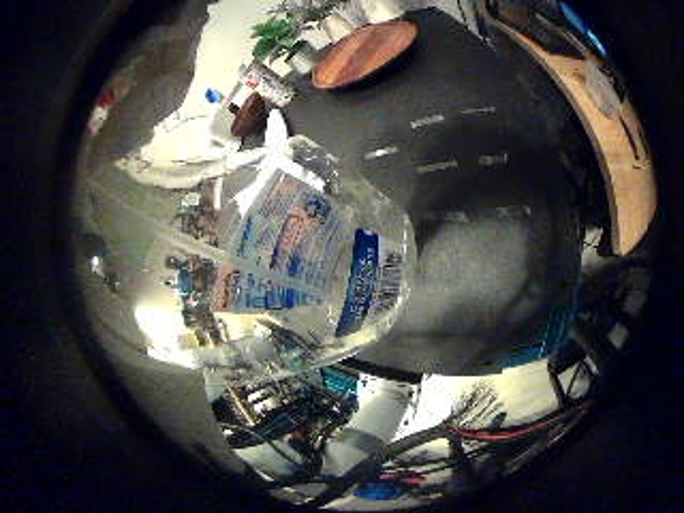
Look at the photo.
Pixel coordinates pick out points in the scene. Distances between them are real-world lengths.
pixel column 482, row 255 distance from pixel column 402, row 75 - 316mm
pixel column 422, row 229 distance from pixel column 494, row 152 - 134mm
pixel column 424, row 195 distance from pixel column 484, row 152 - 95mm
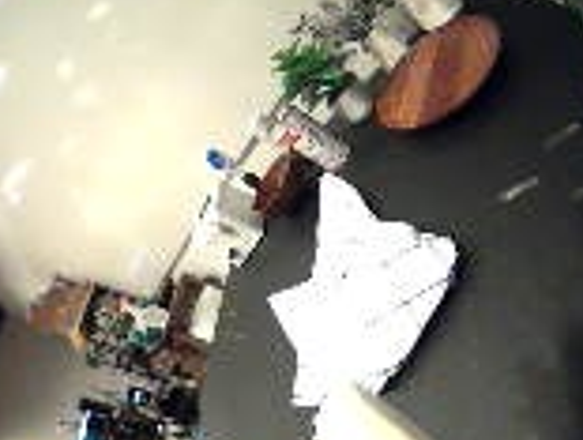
pixel column 351, row 257 distance from pixel column 58, row 167 - 1575mm
pixel column 426, row 265 distance from pixel column 419, row 223 - 109mm
pixel column 498, row 411 distance from pixel column 58, row 306 - 2692mm
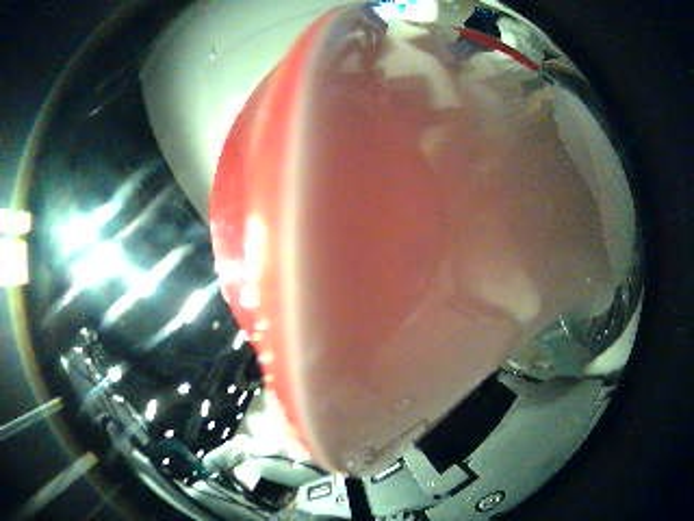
pixel column 215, row 320 distance from pixel column 209, row 315 - 216mm
